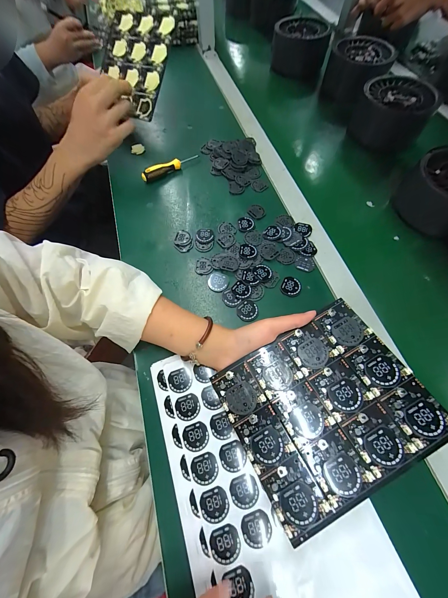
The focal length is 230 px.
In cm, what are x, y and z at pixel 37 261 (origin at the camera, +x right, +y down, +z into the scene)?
(-20.7, -4.1, 25.6)

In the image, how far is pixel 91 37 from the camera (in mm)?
623

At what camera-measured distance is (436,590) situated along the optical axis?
34.7 centimetres

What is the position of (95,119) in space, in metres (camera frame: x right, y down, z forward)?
(-0.200, -0.279, 0.358)

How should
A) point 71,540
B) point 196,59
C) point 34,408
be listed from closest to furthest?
point 34,408 → point 71,540 → point 196,59

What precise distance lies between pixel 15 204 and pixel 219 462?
55.4cm

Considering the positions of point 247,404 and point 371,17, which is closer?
point 247,404

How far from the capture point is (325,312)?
0.903 feet

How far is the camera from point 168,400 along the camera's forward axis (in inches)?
11.26

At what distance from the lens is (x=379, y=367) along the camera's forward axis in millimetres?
240

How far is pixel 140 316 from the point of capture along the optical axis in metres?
0.273

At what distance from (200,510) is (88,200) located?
0.727 m

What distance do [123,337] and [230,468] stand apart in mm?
195

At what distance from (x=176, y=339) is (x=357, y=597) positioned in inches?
11.75

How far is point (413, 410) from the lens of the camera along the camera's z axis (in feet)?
0.723

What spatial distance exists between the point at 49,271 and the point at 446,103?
826 mm

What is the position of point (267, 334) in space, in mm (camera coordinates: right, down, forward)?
(50, 41, 265)

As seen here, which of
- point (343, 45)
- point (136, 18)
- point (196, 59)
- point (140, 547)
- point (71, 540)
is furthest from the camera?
point (196, 59)

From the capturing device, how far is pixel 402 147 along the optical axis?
49.0 centimetres

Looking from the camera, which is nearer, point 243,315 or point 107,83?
point 243,315

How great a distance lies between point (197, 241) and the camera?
0.386 meters

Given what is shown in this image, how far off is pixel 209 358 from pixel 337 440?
15.2 cm

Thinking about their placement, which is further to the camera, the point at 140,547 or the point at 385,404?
the point at 140,547
